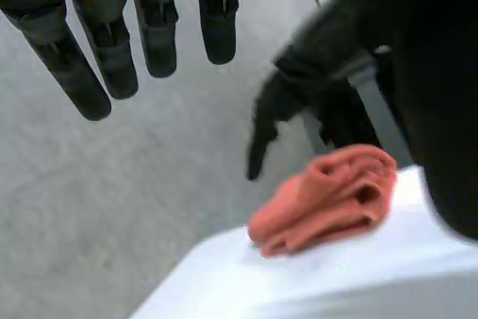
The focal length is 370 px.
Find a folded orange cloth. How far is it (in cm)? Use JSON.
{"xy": [332, 196], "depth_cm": 51.1}
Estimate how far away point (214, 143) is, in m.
1.073
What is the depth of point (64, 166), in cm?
68.7
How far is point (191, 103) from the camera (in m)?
1.044
